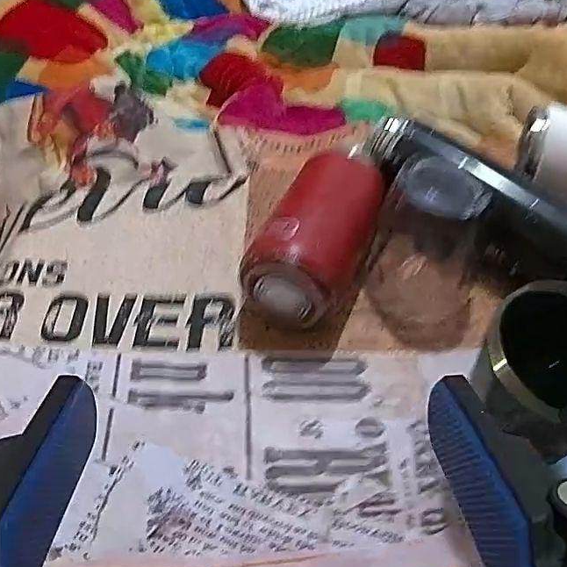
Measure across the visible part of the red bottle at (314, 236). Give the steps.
Real size ≈ 5.7 cm
Endpoints: (275, 210), (358, 266)
Size in the image = √((358 − 275)² + (266 − 210)²) = 100 px
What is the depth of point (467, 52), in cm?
74.5
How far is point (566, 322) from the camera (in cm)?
22.2
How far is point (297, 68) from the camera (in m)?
0.793
